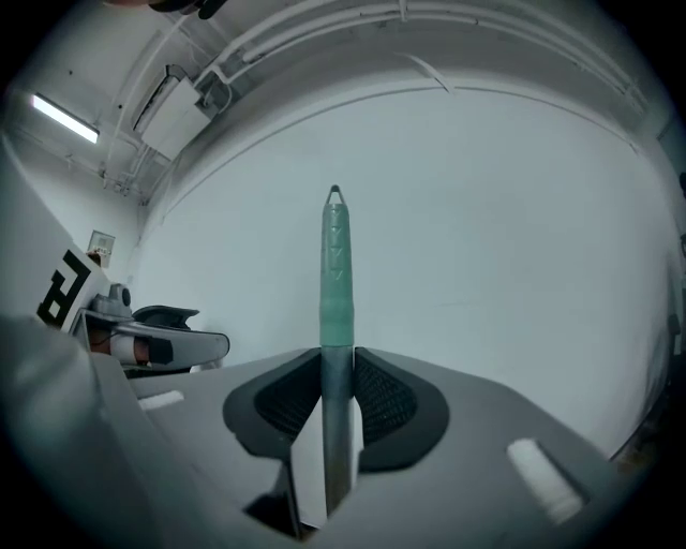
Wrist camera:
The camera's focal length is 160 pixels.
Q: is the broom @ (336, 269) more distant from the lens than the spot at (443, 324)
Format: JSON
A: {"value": false}
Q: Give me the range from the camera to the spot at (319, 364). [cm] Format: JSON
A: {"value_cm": 9.6}
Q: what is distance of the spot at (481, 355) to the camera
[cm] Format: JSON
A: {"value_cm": 30.1}
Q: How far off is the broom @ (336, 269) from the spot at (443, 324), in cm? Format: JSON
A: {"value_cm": 36.6}
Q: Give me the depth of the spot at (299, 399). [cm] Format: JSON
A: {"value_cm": 7.8}
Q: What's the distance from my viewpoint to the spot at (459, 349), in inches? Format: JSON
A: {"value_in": 12.7}
